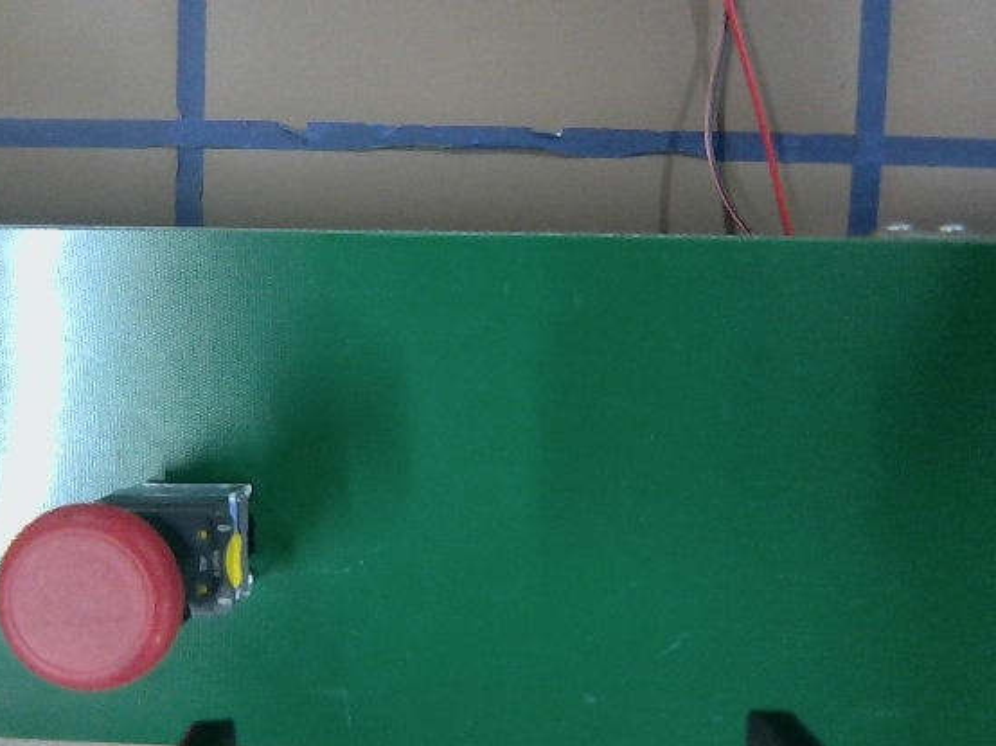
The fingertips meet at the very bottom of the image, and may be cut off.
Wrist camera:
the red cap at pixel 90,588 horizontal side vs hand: left
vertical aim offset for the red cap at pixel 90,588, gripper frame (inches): up 1
